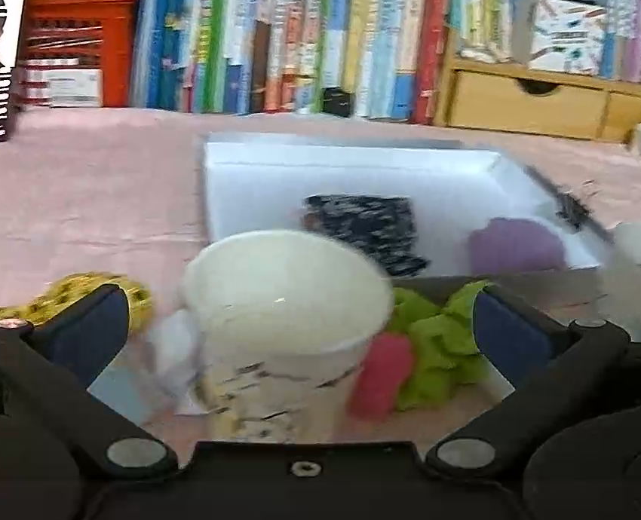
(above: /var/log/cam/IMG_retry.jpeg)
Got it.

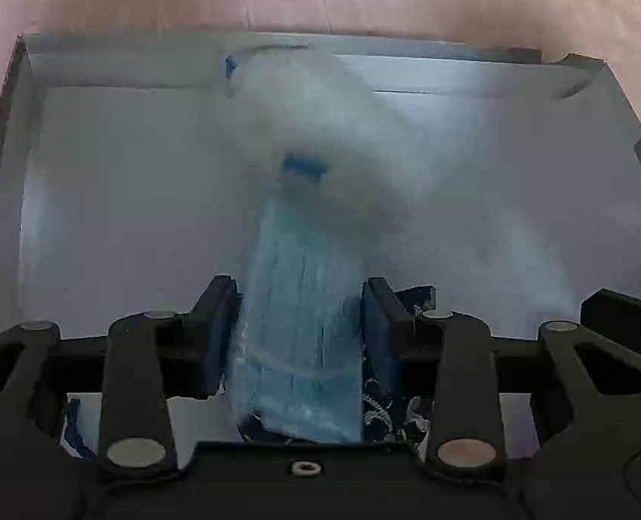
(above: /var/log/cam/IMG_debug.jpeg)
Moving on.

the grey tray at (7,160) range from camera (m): 0.179
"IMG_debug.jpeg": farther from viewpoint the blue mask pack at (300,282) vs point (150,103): point (150,103)
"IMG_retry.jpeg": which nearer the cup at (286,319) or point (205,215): cup at (286,319)
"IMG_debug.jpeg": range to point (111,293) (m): 0.193
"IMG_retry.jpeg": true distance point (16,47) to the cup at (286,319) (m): 0.435
